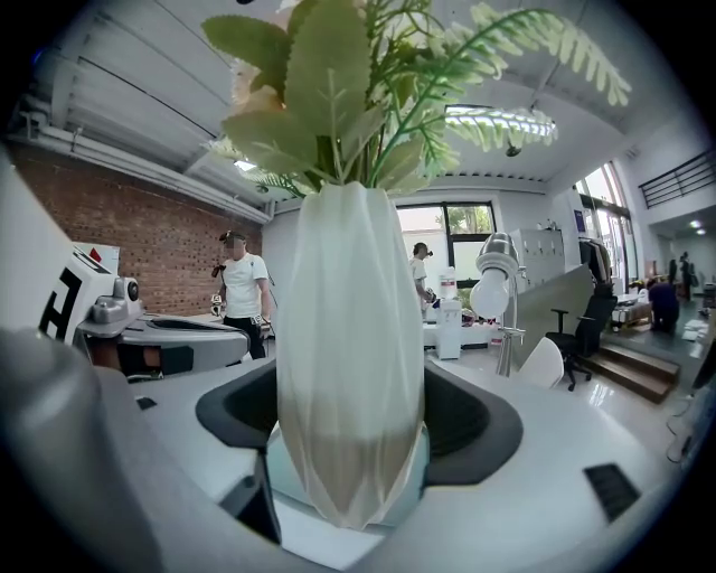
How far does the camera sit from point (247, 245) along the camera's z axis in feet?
9.66

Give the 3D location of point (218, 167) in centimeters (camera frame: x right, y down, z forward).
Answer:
(-199.8, -165.2, 175.5)

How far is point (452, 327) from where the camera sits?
2120 millimetres

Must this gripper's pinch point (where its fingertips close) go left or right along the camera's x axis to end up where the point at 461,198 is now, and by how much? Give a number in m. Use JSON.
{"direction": "right", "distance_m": 1.838}

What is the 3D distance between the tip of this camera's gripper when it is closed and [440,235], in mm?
3141

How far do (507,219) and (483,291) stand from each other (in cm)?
330.7

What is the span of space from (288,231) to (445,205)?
3.04m

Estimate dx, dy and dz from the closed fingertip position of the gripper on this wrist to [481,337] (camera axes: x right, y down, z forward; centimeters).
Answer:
(197.2, 83.1, 213.5)

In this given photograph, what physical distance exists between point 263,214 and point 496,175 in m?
4.20

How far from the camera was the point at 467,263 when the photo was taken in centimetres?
267.1

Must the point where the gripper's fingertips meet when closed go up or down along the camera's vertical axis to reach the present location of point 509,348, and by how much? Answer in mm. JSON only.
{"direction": "down", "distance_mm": 80}

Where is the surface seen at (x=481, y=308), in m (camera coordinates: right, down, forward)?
(0.151, 0.033, 0.176)

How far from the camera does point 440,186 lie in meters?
2.37

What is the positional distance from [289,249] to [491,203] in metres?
3.92

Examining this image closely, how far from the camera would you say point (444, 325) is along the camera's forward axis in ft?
7.07

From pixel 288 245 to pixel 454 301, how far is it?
3.06 m

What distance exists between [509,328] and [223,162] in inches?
123.32

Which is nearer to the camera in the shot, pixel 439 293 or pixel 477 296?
pixel 477 296

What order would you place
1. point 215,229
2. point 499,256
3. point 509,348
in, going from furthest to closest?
1. point 215,229
2. point 509,348
3. point 499,256

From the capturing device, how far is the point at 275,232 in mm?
3254

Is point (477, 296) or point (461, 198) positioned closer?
point (477, 296)

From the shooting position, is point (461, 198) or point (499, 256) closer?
point (499, 256)

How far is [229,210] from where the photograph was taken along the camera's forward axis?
2.45m

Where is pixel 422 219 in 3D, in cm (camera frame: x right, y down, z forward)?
(117.6, -110.5, 283.0)

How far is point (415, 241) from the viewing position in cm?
286.4

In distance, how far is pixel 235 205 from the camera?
2279 mm

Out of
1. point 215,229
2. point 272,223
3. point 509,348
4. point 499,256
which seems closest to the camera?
point 499,256
